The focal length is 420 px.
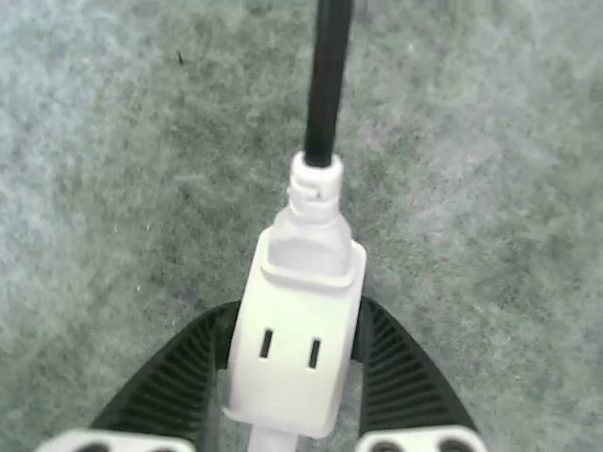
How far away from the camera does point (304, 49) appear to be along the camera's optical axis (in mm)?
122

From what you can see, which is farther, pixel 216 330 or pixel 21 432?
pixel 21 432

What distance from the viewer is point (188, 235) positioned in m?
0.13

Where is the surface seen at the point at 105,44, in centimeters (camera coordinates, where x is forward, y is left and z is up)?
(12.4, 6.0, 5.3)

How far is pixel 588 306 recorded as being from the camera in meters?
0.13

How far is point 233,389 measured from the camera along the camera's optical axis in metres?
0.10

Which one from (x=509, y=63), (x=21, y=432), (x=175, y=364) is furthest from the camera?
(x=21, y=432)

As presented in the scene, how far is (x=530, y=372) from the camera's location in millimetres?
134

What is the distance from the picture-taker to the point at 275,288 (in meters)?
0.11

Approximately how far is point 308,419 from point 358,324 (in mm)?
26

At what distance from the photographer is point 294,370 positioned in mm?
105

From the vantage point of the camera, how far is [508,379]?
0.13 meters

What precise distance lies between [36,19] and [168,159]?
5.5 centimetres

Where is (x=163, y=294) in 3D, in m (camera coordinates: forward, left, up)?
(0.134, 0.047, -0.021)

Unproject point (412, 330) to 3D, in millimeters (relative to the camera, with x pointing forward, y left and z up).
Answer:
(133, -32, -33)

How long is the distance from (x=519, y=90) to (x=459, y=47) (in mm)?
21

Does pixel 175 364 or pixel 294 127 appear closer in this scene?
pixel 175 364

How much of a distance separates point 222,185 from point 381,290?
2.30 inches

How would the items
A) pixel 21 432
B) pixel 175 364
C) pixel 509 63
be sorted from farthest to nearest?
pixel 21 432 → pixel 509 63 → pixel 175 364

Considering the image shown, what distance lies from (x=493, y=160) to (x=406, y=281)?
4.4 centimetres

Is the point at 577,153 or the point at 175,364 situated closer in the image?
the point at 175,364

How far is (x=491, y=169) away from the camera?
125 millimetres

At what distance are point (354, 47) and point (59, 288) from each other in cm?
11.7
